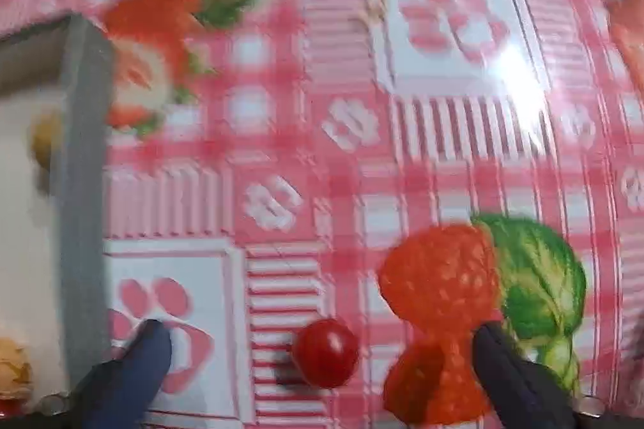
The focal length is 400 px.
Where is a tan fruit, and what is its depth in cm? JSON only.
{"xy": [2, 364], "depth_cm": 11.3}
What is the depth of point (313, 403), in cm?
13.0
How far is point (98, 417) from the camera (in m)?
0.063
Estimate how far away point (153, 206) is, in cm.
14.1
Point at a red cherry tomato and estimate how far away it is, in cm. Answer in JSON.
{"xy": [325, 353], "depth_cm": 11.4}
